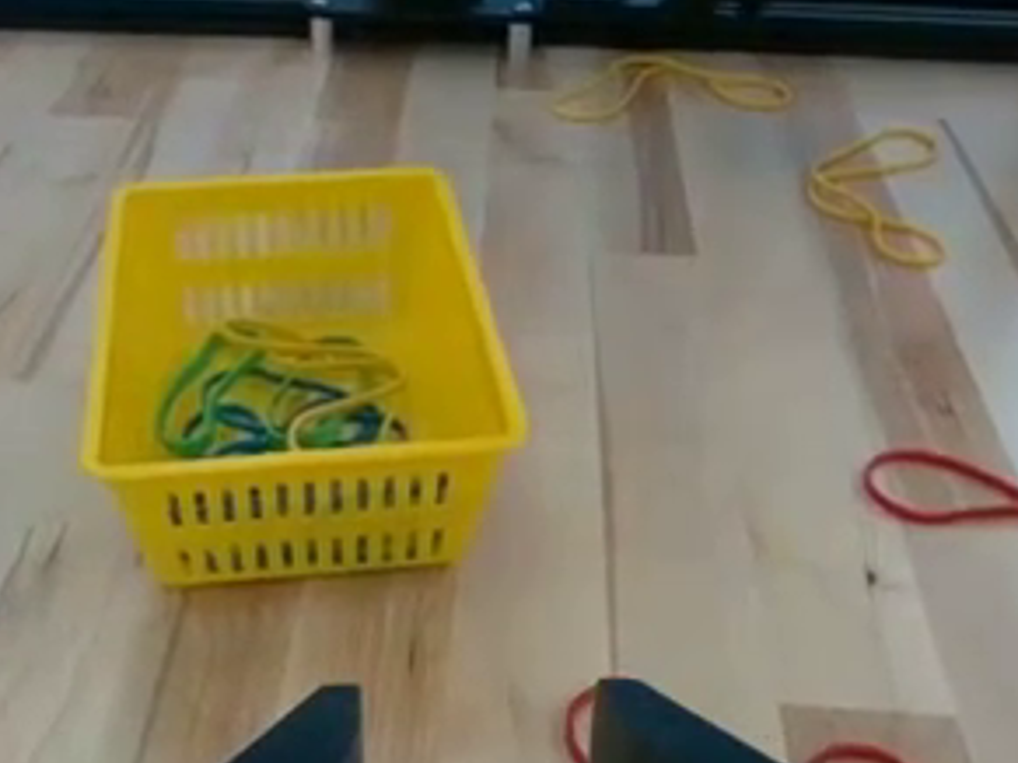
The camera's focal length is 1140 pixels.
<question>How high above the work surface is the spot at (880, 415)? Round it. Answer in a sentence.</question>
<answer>It's 0cm up.</answer>
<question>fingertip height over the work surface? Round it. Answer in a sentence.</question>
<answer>The tips are 15cm up.</answer>
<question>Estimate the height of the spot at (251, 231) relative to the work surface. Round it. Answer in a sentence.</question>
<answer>It's 4cm up.</answer>
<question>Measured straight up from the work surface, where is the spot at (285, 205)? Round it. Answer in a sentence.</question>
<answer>Its height is 5cm.</answer>
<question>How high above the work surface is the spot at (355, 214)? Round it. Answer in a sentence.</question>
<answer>It's 4cm up.</answer>
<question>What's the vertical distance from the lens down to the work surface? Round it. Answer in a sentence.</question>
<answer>It's 24cm up.</answer>
